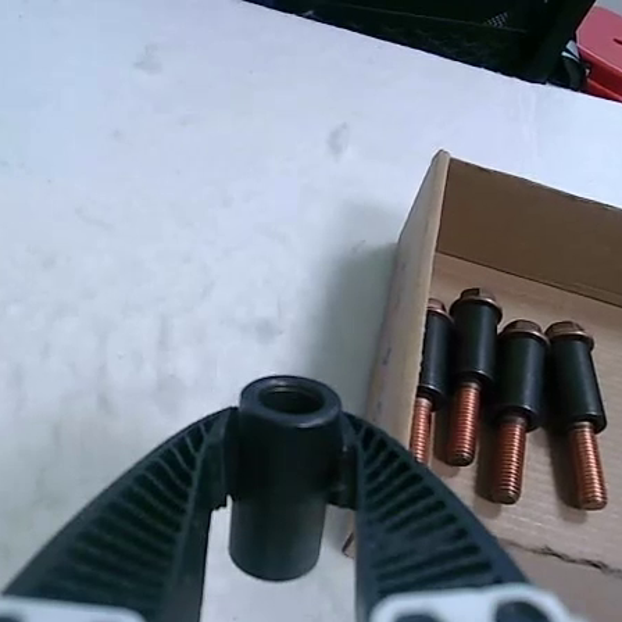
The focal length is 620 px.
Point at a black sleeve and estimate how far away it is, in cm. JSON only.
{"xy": [276, 526], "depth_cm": 13.1}
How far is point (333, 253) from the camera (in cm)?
27.8
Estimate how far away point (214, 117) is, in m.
0.33
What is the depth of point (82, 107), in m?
0.31
